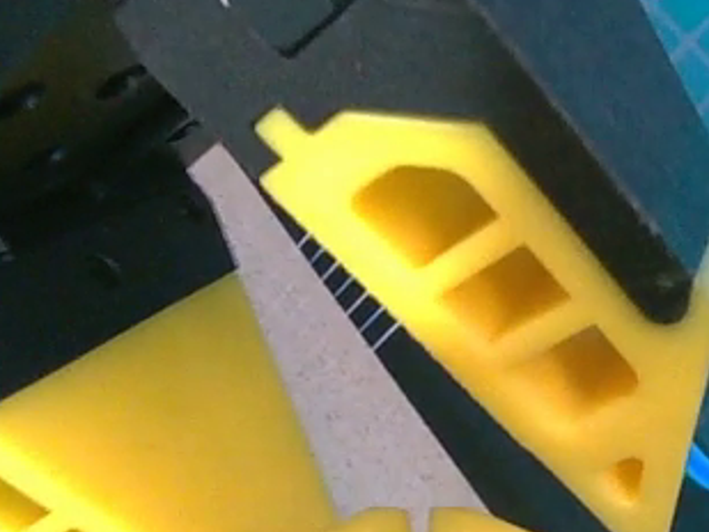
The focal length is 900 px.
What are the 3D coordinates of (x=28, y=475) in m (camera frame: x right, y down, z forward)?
(-0.039, 0.025, 0.111)

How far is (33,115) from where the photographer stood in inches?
3.59

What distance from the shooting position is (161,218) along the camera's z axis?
0.15 m

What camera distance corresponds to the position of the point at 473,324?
81 mm

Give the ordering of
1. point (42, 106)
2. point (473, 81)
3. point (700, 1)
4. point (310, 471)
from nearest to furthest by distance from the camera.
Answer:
1. point (473, 81)
2. point (42, 106)
3. point (310, 471)
4. point (700, 1)

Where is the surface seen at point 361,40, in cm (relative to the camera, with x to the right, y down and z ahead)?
(0.1, -1.7, 6.7)

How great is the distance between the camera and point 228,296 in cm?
14.8

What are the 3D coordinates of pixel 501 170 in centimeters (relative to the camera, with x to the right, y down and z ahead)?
(1.2, -0.8, 7.0)

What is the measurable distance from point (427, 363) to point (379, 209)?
2.072ft

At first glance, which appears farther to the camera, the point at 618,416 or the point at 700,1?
the point at 700,1

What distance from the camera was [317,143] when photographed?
7.3 cm

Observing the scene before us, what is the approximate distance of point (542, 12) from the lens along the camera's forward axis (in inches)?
2.95

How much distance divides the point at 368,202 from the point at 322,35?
0.60 inches

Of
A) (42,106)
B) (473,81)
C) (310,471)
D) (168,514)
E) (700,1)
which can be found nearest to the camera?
(473,81)

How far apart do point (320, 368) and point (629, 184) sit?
60.7 cm

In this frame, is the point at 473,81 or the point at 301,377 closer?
the point at 473,81

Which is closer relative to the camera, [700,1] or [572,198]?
[572,198]

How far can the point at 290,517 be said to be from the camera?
0.14 meters

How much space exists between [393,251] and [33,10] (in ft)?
0.12

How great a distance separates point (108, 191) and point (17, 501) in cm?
4.6

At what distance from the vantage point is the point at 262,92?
0.07 metres

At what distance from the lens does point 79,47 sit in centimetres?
8.2
